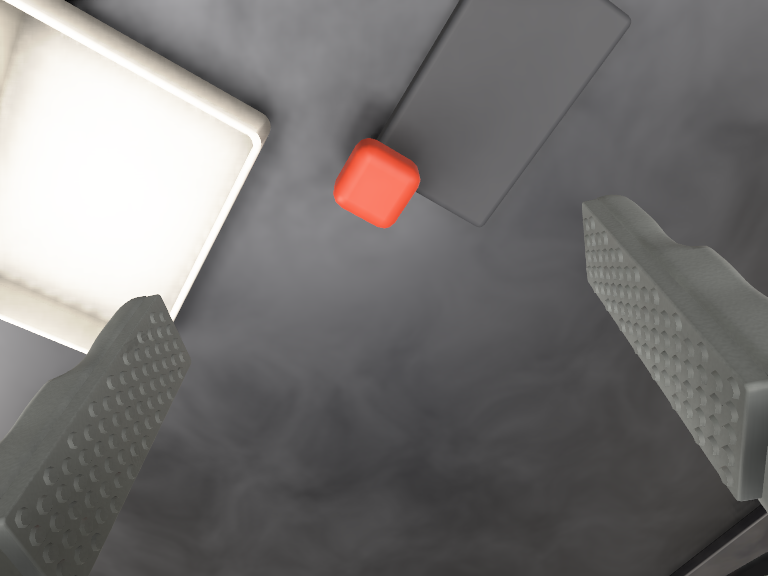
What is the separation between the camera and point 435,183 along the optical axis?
0.25 meters

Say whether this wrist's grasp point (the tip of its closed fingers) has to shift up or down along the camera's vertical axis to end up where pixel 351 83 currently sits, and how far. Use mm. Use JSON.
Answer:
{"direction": "up", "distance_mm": 83}

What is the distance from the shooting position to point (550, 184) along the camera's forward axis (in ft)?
0.86

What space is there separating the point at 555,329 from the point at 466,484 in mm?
118

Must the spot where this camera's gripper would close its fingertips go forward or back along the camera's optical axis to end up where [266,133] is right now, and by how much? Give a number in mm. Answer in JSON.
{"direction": "forward", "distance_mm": 85}

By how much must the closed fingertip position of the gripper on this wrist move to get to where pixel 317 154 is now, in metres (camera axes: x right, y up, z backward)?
(-0.026, 0.058, -0.105)

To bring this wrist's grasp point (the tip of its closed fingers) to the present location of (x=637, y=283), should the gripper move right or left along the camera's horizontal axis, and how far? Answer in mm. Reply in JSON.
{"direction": "right", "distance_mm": 50}

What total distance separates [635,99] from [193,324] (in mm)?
228

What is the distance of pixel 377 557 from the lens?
0.38 metres

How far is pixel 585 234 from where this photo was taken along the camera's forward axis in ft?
0.45

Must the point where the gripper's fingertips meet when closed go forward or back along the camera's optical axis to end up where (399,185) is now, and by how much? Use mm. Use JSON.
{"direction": "forward", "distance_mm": 74}

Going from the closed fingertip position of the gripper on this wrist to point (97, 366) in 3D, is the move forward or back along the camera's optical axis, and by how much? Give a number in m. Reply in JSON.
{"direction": "back", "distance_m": 0.026}

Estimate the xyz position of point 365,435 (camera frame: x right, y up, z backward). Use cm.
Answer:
(-1.1, -8.4, -33.1)

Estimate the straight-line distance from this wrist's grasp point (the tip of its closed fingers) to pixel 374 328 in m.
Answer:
0.15

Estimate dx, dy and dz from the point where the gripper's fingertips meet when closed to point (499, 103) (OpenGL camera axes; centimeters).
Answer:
(4.9, 7.3, -8.6)

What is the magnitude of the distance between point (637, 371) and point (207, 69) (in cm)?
26.0

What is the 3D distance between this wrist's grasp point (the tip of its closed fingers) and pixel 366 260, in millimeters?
132

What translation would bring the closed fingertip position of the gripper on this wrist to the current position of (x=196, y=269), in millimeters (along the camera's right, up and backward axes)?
(-76, 8, -97)

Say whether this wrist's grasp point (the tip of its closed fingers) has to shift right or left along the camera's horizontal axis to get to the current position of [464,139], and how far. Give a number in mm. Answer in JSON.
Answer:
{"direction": "right", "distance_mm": 36}

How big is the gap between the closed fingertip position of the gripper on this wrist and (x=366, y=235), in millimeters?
127
